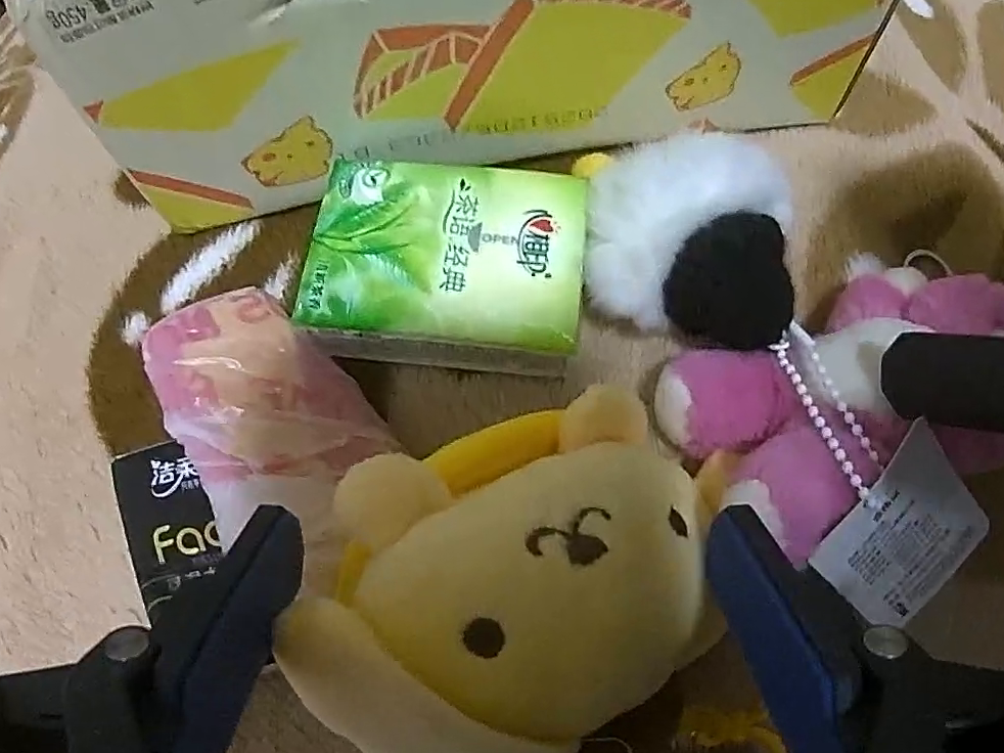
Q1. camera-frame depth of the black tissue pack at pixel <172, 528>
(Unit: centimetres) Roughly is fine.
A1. Estimated at 14 centimetres.

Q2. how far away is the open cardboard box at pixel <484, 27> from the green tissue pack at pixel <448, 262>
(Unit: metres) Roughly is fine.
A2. Roughly 0.06 metres.

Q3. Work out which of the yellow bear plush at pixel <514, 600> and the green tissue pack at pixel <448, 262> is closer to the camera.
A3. The yellow bear plush, it seems.

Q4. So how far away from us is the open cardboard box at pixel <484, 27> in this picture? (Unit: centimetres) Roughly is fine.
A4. 14 centimetres, roughly.

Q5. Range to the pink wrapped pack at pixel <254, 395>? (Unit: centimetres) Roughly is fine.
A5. The pink wrapped pack at pixel <254, 395> sits about 15 centimetres away.

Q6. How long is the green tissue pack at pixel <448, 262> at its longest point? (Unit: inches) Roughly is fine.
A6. Approximately 3 inches.

